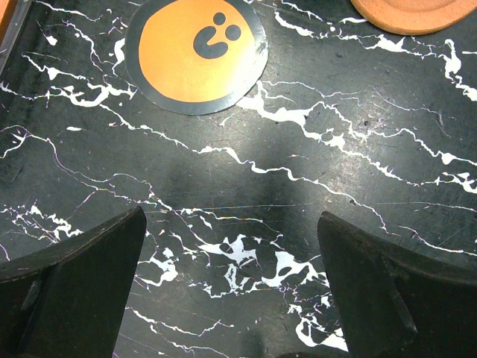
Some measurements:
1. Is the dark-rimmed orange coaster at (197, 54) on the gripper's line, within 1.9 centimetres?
no
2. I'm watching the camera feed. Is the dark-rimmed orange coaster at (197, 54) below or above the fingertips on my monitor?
In the picture, the dark-rimmed orange coaster at (197, 54) is above the fingertips.
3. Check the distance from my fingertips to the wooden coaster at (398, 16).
Something like 0.151 metres.
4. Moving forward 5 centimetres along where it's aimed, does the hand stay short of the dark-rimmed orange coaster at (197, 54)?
yes
